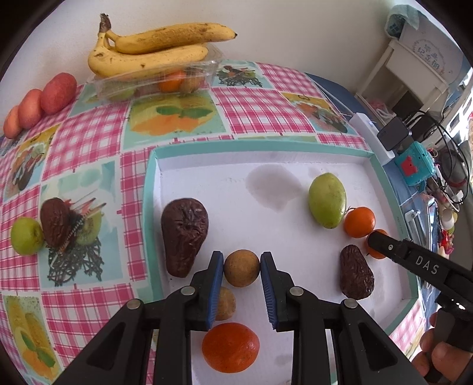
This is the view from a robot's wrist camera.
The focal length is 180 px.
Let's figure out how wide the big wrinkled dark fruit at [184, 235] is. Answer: 0.030 m.
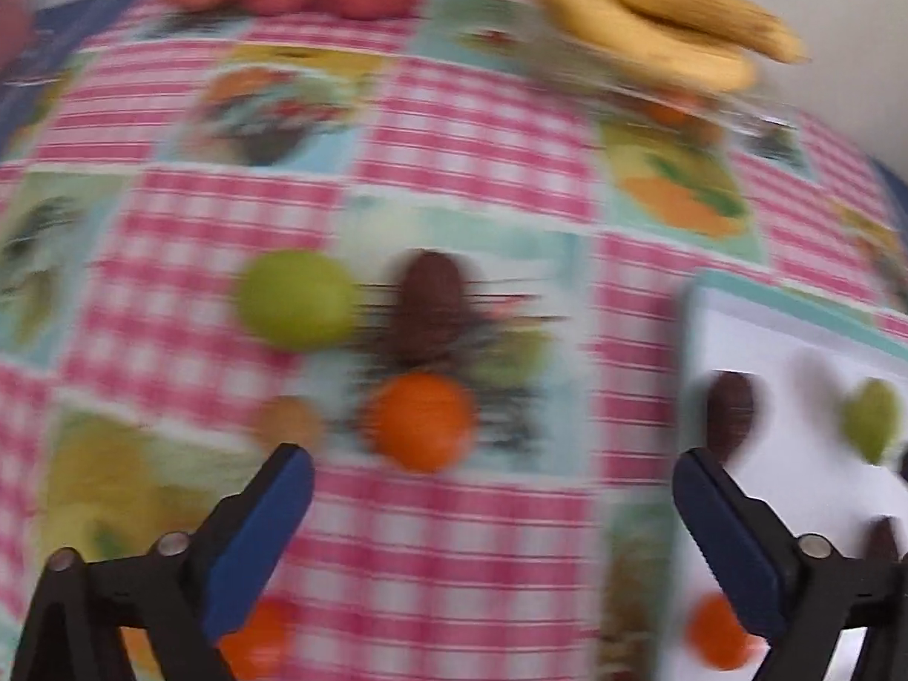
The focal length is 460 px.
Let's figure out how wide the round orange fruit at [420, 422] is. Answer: 0.039 m.
